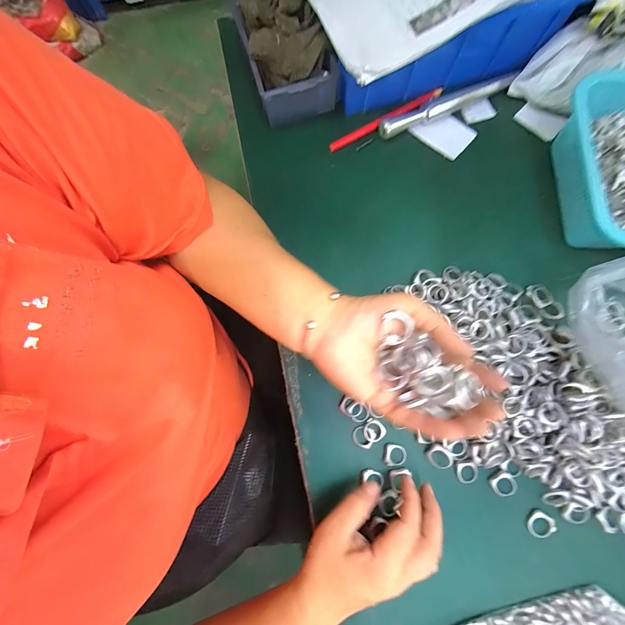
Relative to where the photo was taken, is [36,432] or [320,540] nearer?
[36,432]

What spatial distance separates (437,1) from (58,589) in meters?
0.537

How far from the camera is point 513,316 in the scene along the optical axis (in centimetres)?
30.2

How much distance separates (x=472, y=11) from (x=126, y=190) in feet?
1.174

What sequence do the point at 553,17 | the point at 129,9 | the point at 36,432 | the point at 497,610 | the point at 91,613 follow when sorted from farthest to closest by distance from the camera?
the point at 129,9
the point at 553,17
the point at 497,610
the point at 91,613
the point at 36,432

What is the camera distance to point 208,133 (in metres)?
1.318

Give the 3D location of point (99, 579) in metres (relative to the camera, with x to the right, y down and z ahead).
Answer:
(-0.124, 0.155, 0.166)

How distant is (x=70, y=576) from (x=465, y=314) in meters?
0.348

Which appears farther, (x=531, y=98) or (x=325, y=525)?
(x=531, y=98)

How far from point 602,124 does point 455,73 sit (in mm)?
168

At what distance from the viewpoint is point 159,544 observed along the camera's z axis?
20.7 cm

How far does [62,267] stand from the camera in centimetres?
13.0

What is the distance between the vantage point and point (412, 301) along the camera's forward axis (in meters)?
0.205

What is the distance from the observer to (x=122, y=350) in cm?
16.9

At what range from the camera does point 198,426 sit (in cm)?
24.1

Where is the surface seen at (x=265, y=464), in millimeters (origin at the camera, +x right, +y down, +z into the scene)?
(-62, 199, 375)

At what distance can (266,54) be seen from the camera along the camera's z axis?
1.102 feet

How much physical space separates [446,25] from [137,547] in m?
0.507

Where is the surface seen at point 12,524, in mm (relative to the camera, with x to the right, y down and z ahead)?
(-129, 91, 123)

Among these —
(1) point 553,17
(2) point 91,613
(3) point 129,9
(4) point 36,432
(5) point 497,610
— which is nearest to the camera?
(4) point 36,432

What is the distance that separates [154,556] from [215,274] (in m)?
0.210

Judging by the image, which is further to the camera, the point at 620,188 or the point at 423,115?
the point at 423,115

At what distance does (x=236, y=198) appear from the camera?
0.264 m
